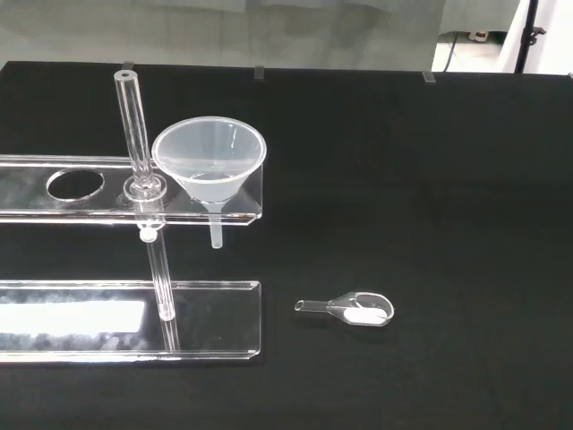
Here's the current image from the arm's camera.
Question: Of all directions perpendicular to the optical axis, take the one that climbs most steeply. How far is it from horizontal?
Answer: 48 deg.

